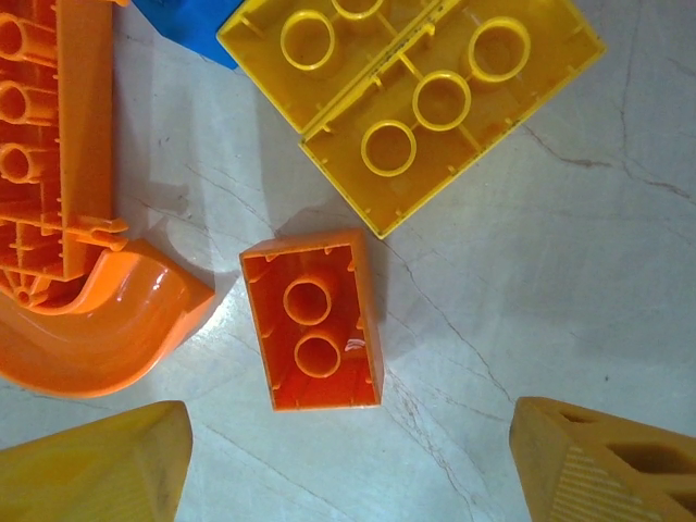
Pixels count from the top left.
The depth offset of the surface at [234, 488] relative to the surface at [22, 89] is 5.1 cm.
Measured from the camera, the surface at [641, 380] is 12.9 cm away.
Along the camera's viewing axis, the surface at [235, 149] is 13.1 cm out.
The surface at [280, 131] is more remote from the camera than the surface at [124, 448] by 5.8 cm.
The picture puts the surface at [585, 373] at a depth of 13.2 cm.
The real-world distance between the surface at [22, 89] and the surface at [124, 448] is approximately 9.9 cm.
